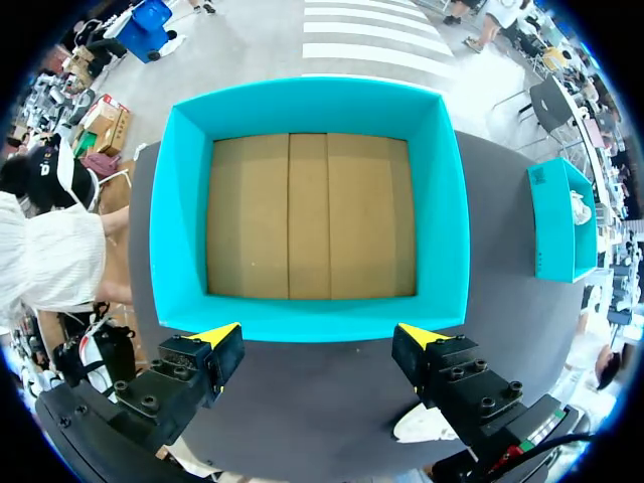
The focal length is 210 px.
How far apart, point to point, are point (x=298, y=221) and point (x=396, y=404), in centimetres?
42.4 centimetres
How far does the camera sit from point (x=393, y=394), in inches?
13.4 inches
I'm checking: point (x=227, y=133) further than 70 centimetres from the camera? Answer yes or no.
no
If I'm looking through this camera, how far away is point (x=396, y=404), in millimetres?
341 millimetres
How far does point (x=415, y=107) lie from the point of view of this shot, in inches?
9.1 inches
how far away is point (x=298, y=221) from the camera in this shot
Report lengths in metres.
0.331 metres
